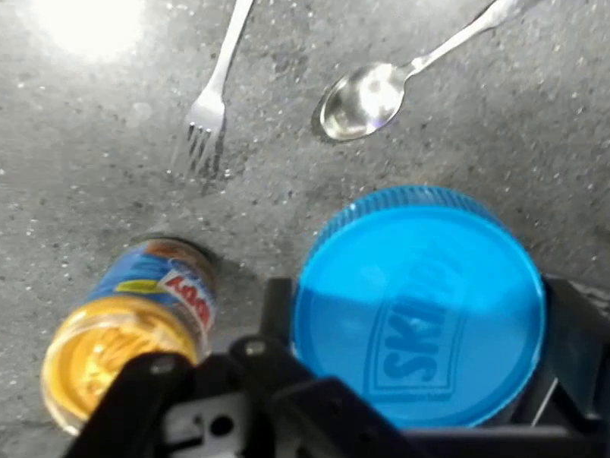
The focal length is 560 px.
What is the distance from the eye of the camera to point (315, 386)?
0.321 ft

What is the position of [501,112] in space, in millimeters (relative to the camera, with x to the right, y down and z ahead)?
(125, -74, 355)

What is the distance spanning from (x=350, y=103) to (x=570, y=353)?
237 mm

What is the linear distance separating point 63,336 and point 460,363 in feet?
0.598

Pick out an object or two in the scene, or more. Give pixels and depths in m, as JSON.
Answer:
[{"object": "jar", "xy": [134, 311], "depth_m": 0.263}, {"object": "blue lid", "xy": [419, 306], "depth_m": 0.152}]

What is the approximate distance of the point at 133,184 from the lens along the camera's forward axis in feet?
1.188

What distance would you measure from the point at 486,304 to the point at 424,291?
0.018 m

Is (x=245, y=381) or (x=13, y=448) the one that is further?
(x=13, y=448)

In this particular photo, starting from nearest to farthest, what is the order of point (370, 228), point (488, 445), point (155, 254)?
point (488, 445), point (370, 228), point (155, 254)

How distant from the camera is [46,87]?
34.2 centimetres

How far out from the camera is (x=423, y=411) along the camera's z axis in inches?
6.34

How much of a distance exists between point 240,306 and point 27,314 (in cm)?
14.7

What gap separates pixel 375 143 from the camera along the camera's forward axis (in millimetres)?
358

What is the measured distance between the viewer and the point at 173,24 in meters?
0.334

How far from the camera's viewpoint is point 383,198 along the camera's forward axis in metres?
0.155

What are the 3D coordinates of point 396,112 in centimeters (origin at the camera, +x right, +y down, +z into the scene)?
(5.7, -7.2, 34.6)

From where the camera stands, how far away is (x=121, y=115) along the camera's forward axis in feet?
1.143

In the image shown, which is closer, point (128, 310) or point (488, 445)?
point (488, 445)
